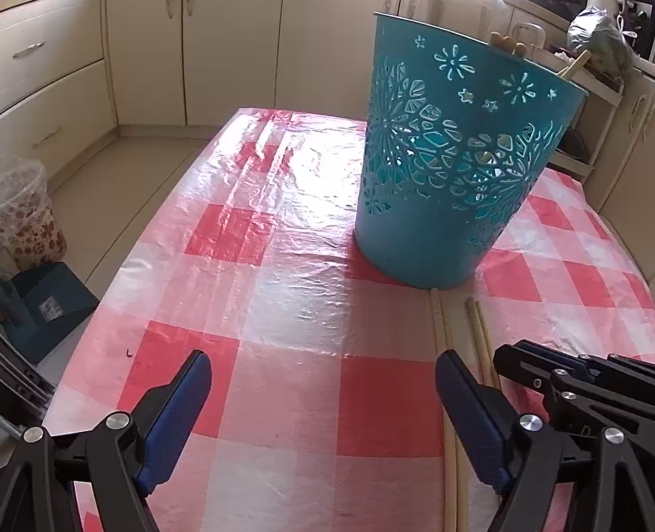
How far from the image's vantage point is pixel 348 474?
13.7 cm

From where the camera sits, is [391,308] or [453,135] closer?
[453,135]

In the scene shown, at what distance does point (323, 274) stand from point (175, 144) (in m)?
1.308

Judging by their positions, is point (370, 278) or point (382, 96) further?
point (370, 278)

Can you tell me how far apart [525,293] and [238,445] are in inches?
9.65

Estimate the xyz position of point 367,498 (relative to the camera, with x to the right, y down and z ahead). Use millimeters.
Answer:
(20, 113, 129)

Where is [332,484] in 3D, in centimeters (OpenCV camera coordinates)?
(0.3, 10.5, 13.2)

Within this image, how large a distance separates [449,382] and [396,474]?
7.6 centimetres

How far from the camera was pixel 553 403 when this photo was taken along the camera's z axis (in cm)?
11.5

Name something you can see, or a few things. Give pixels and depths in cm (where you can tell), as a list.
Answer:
- plastic-lined bin [22,218]
- chopsticks [452,453]: 14.8 cm
- teal cut-out basket [457,160]: 15.2 cm
- red-checked table [270,293]: 21.0 cm

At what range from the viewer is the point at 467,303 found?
0.746 feet

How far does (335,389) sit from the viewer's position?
0.171 m

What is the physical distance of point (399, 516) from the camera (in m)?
0.123

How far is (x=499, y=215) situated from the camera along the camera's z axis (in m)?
0.177

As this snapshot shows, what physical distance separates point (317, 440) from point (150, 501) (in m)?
0.091

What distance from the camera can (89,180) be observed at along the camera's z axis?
1017mm

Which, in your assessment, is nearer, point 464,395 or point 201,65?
point 464,395

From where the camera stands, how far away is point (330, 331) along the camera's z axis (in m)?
0.197
